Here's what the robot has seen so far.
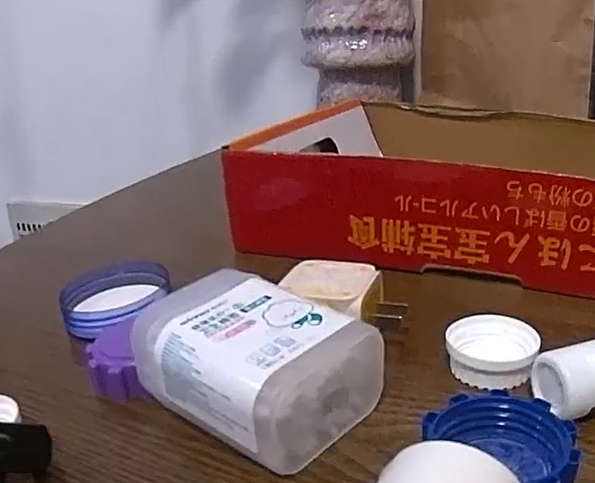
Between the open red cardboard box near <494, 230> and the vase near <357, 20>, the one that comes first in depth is the open red cardboard box.
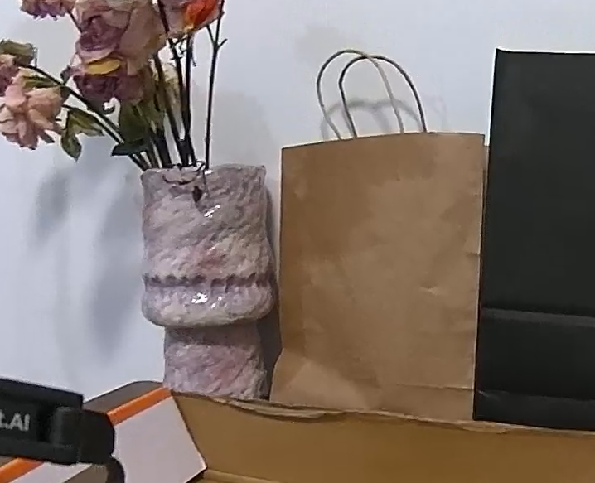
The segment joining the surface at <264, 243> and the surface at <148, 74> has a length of 20 centimeters.
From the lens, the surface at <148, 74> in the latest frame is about 52 centimeters away.
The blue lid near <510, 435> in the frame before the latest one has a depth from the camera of 19 centimeters.
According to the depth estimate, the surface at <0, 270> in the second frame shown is 92 centimeters from the camera.
